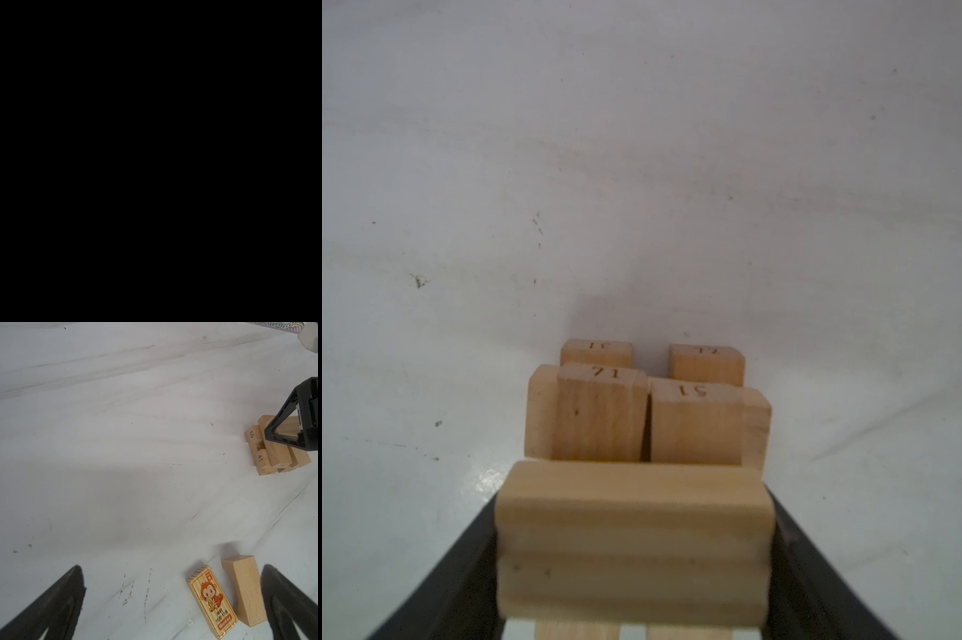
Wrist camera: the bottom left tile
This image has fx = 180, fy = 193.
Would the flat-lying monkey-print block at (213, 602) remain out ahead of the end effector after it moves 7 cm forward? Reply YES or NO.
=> NO
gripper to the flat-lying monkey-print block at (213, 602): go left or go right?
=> right
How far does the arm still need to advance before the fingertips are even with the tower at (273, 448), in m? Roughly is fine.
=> roughly 0.18 m
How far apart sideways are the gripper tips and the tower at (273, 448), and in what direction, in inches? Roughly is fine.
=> right by 6 in
